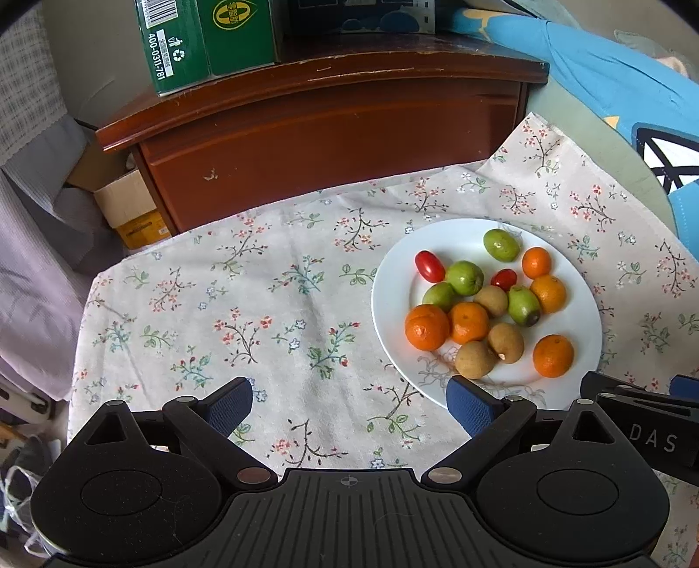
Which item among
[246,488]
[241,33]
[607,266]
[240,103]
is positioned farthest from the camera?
[607,266]

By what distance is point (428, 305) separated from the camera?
0.749 ft

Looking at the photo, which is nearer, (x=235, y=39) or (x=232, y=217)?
(x=235, y=39)

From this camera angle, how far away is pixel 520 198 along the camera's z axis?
1.139 feet

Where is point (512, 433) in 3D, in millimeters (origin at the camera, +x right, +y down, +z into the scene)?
(42, 34, 72)

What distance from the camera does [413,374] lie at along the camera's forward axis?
8.59 inches

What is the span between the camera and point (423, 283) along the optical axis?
10.89 inches

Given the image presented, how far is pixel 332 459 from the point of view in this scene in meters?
0.200

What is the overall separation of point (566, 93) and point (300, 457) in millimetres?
452

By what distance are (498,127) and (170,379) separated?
0.455m

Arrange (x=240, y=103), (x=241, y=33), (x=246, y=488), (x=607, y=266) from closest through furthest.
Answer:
(x=246, y=488)
(x=241, y=33)
(x=240, y=103)
(x=607, y=266)

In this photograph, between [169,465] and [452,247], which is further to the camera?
[452,247]

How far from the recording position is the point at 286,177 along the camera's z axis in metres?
0.329

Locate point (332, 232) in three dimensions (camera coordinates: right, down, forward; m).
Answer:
(-0.018, -0.071, 0.325)

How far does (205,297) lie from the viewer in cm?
29.4

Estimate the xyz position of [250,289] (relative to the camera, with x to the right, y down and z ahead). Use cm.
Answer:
(-9.3, -1.2, 29.4)

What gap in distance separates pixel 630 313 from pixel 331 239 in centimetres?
32.2

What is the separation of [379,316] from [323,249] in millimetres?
104

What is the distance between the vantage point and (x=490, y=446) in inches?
2.70

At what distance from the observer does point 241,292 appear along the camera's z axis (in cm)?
29.2

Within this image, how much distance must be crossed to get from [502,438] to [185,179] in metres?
0.344

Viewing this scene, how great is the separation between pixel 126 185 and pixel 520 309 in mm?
517

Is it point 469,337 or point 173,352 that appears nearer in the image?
point 469,337
